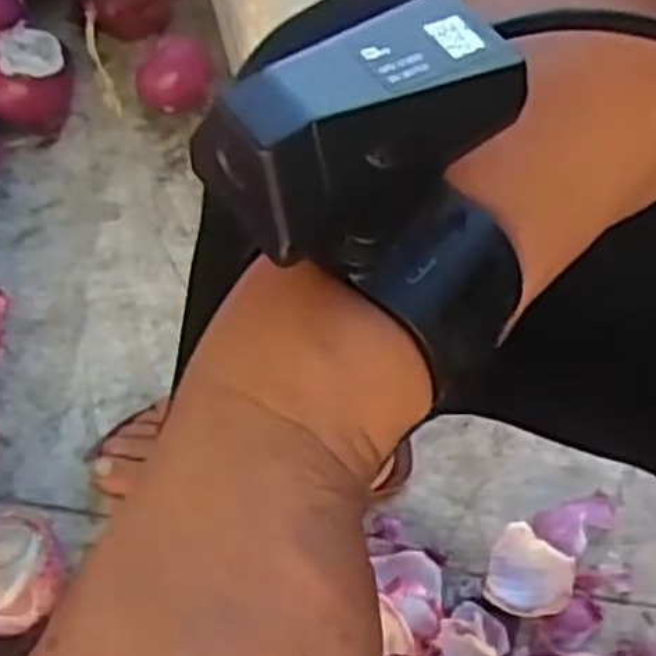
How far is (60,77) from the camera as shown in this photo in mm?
824

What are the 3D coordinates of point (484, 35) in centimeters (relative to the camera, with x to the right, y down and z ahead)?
(3.4, -6.3, 20.0)

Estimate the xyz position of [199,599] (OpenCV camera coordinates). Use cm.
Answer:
(-2.5, 5.3, 17.3)

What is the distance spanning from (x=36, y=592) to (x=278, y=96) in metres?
0.543

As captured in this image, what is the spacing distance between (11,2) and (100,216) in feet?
0.700

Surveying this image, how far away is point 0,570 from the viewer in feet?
2.030

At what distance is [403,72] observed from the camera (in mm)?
185

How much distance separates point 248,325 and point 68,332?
0.603m

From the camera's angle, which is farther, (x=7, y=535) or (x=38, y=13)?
(x=38, y=13)

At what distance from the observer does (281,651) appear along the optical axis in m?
0.172

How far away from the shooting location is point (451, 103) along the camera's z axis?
0.192 meters

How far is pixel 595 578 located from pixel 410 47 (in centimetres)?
61.2

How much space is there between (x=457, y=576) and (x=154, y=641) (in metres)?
0.572

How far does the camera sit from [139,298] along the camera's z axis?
0.796 m

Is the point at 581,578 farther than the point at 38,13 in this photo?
No

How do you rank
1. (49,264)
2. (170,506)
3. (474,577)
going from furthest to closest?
(49,264) → (474,577) → (170,506)

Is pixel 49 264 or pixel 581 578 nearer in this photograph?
pixel 581 578

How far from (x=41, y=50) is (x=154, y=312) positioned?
0.822 feet

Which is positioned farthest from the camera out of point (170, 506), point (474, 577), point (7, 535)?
point (474, 577)

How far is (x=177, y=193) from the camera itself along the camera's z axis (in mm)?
833

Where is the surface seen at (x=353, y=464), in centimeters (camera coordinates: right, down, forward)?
(0.6, 3.0, 19.7)

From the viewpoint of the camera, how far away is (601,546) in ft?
2.354

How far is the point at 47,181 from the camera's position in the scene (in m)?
0.835
